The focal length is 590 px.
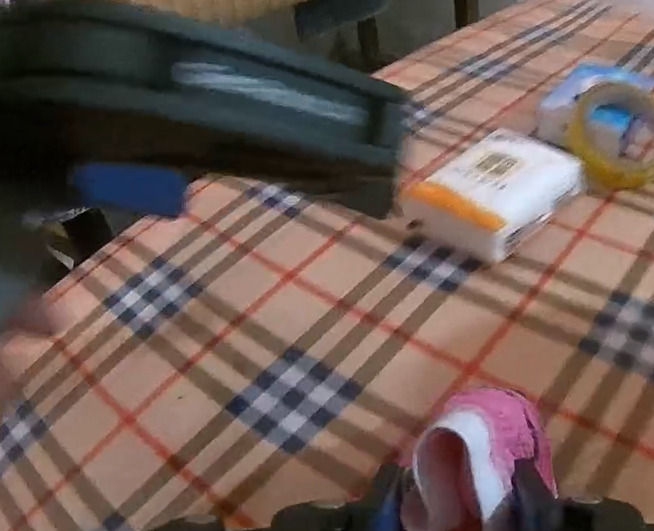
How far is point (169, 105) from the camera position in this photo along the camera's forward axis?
0.309 ft

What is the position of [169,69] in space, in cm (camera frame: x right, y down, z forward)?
(-2.8, -3.4, 9.7)

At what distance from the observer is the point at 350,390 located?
0.216 metres

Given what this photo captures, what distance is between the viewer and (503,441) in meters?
0.119

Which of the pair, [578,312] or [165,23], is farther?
[578,312]

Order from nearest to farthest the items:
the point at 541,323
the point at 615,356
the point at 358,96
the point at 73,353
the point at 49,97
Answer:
the point at 49,97
the point at 358,96
the point at 615,356
the point at 541,323
the point at 73,353

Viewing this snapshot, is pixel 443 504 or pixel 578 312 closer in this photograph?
pixel 443 504

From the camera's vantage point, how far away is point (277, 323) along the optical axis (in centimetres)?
24.9

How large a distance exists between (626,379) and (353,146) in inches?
5.60

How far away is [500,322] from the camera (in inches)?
8.89

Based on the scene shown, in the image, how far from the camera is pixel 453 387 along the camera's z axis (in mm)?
207

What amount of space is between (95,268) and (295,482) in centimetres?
17.3

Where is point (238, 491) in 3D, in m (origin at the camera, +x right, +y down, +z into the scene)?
(-0.032, 0.074, 0.190)

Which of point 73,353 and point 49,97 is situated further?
point 73,353

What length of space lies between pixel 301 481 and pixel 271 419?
31 mm

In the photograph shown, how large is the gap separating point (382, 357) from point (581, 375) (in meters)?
0.075

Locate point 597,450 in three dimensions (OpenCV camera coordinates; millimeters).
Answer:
(87, 60, 172)

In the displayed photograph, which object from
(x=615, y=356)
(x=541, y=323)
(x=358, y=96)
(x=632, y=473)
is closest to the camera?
(x=358, y=96)

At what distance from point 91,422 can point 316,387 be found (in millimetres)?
97

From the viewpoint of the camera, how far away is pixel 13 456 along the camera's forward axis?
0.220m

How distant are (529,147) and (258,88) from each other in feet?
0.666

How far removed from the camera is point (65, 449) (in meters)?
0.218

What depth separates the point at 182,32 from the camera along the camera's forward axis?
0.312 ft
